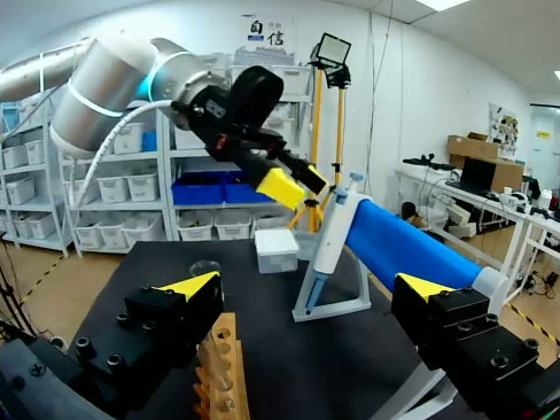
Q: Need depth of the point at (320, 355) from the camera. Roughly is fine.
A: I'd say 36 cm.
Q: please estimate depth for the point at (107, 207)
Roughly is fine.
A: Roughly 176 cm from the viewpoint.
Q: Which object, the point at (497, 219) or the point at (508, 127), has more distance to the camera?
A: The more distant is the point at (508, 127).
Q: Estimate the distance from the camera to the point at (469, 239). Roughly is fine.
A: 224 cm from the camera.
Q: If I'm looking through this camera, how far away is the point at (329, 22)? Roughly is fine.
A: It's 198 cm away.
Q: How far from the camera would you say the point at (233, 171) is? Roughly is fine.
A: 238 cm, roughly.
